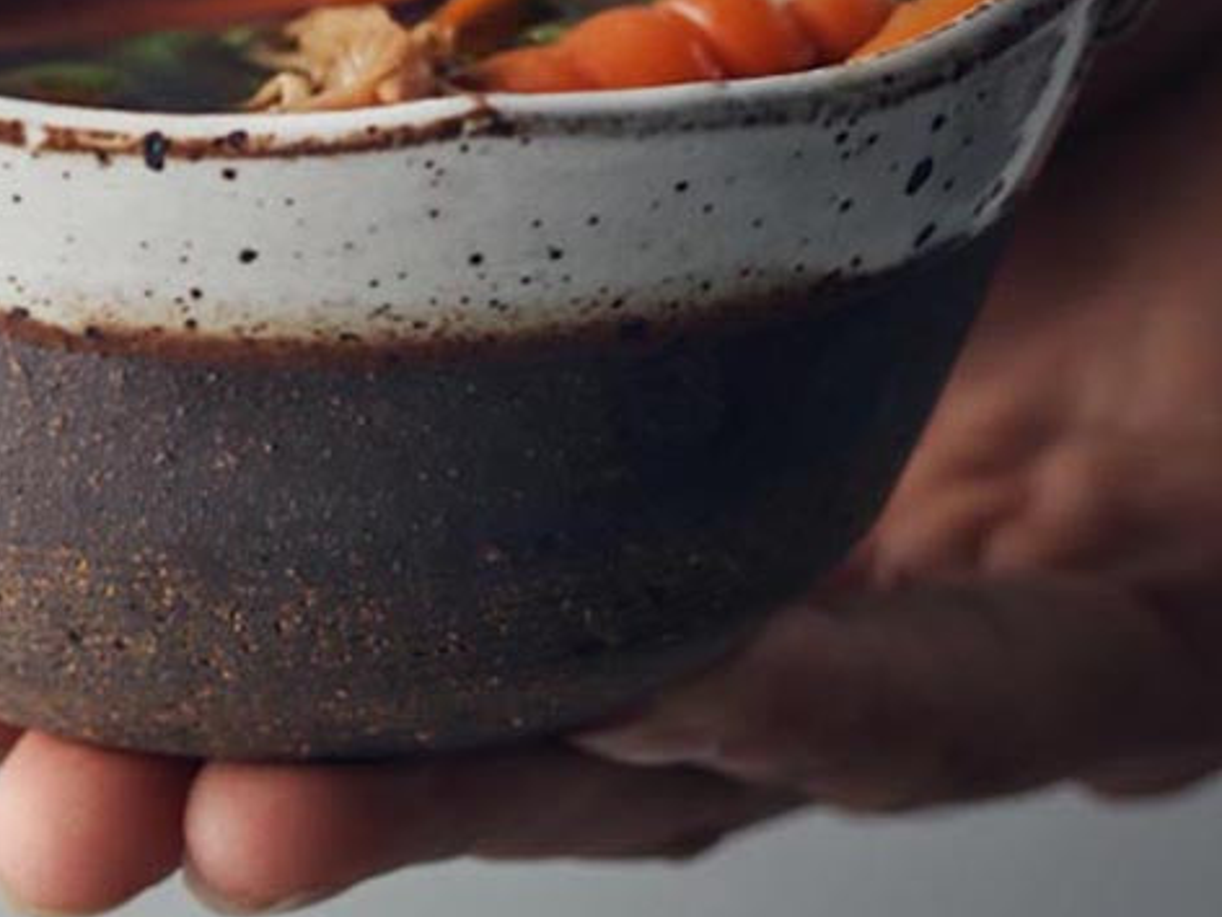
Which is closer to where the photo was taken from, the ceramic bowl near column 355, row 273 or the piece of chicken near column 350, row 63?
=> The ceramic bowl.
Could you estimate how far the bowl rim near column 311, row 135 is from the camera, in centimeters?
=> 38.8 centimeters.
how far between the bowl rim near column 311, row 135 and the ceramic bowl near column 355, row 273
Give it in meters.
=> 0.014 meters.
